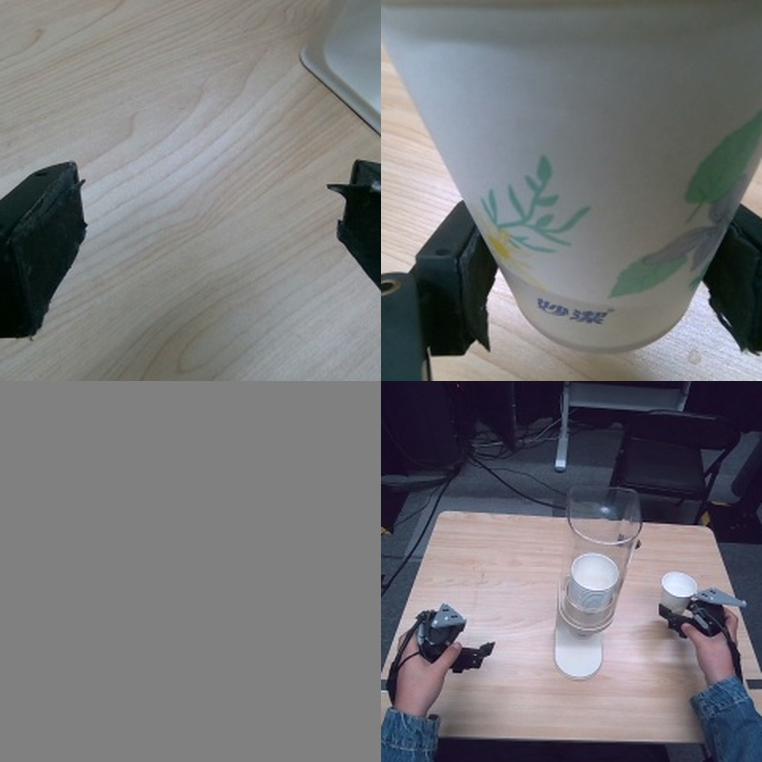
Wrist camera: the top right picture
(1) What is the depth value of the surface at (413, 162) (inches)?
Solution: It's 9 inches away.
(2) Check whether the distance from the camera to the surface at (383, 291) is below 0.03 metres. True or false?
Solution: False
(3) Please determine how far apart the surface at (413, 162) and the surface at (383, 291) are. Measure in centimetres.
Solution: It comes to 17 centimetres.
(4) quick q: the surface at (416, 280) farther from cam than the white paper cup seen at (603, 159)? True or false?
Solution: True
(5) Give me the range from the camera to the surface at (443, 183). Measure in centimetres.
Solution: Maybe 21 centimetres.
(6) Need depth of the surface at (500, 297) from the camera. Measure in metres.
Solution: 0.16 metres, roughly.
